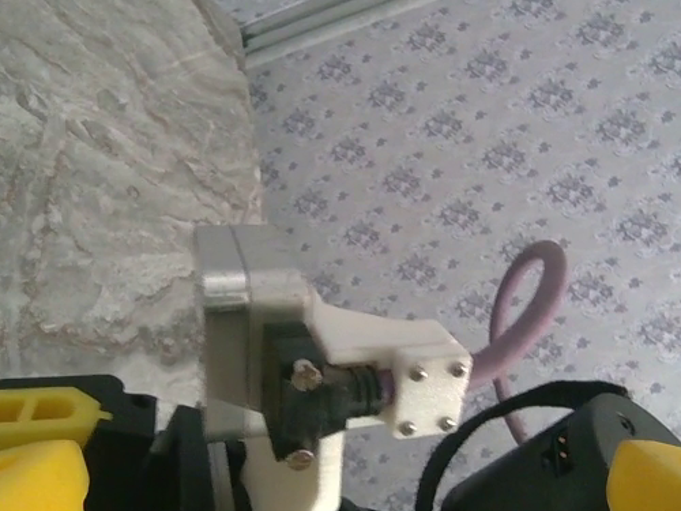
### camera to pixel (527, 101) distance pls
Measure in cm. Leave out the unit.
63.8

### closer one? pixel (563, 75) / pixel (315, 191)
pixel (563, 75)

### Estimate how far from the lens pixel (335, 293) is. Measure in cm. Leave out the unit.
72.0

